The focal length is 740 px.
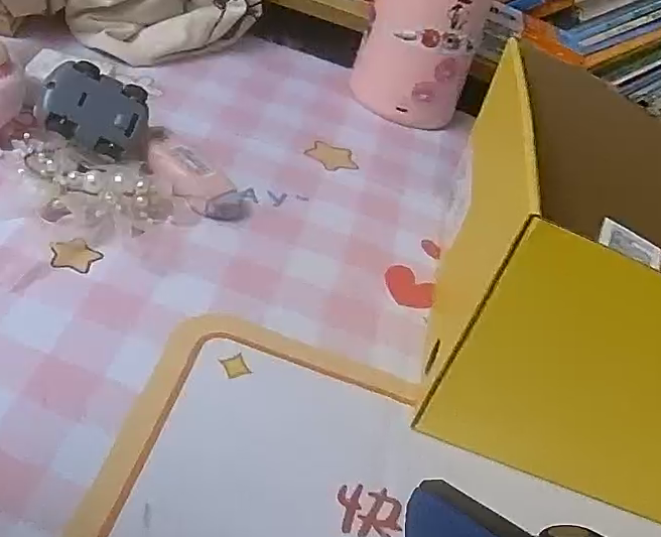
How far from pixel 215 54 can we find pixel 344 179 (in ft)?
0.57

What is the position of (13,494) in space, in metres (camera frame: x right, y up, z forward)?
(-0.110, -0.081, 0.241)

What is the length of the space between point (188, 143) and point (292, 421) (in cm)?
21.2

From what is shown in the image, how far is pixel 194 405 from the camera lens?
11.79 inches

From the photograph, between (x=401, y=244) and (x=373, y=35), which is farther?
(x=373, y=35)

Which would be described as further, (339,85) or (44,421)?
(339,85)

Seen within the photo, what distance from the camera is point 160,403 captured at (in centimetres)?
29.5

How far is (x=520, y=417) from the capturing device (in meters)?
0.31

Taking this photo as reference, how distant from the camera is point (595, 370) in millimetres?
286

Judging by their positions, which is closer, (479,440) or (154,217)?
(479,440)

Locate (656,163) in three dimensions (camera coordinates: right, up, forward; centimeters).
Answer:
(21.0, 6.7, 44.6)

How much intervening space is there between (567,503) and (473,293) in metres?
0.11

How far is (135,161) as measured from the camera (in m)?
0.40

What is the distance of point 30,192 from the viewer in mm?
371

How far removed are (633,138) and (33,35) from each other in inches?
16.70

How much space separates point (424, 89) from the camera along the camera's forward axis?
54.2cm

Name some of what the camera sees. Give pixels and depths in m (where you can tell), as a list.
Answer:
- clear bead trinket (101,187)
- grey toy car (93,112): 0.376 m
- open yellow box (660,333): 0.270 m
- small pink clip (191,167): 0.400 m
- tall pink canister (433,11): 0.506 m

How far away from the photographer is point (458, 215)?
41.8 cm
